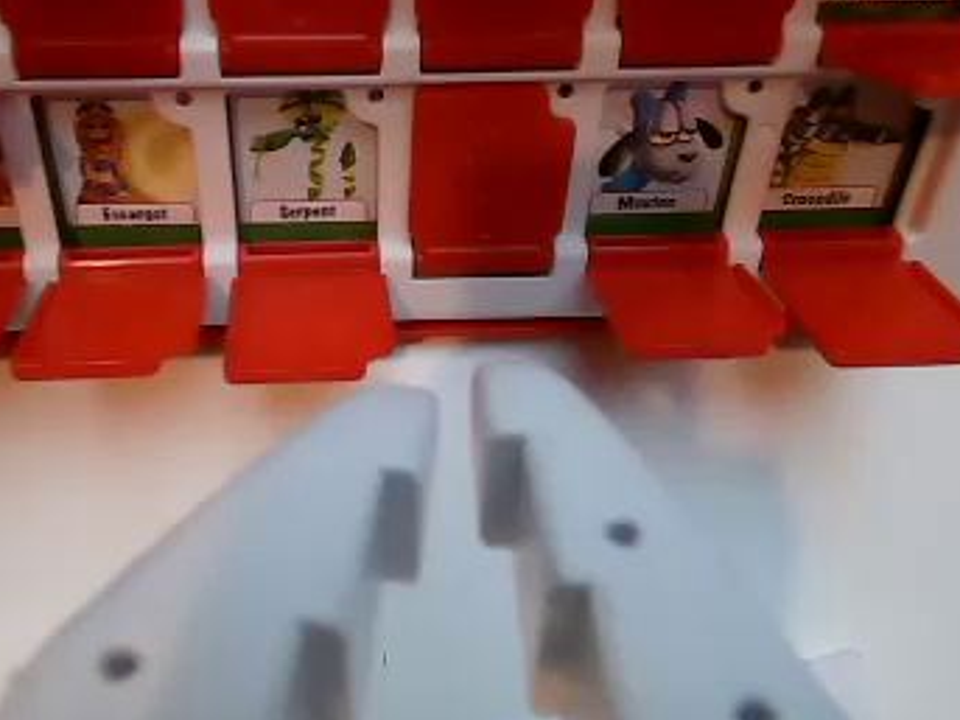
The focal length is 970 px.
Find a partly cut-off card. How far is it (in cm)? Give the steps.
Location: (121, 161)
Opposite edges: (52, 175), (195, 167)
Apparent span = √((195 - 52)² + (175 - 167)²) = 143 px
Physical span ≈ 2.5 cm
Depth = focal length × physical span / apparent span = 970 × 2.5 / 143 = 17.0 cm
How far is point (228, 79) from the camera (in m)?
0.152
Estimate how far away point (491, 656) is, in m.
0.180
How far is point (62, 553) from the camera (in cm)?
18.0
